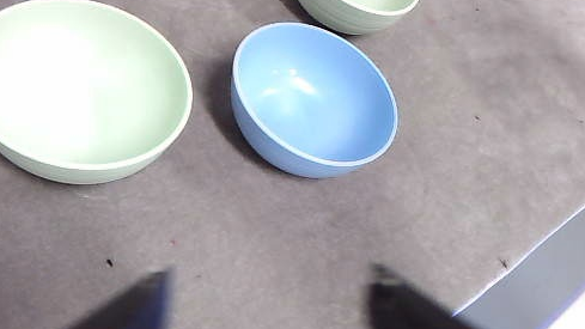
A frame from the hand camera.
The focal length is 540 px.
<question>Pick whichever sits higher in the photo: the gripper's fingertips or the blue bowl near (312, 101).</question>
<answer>The blue bowl near (312, 101).</answer>
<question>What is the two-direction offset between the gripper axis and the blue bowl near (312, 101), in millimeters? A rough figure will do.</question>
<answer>Right: 38 millimeters and down: 35 millimeters.</answer>
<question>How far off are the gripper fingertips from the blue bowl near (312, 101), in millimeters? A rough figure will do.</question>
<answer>360 millimeters.</answer>
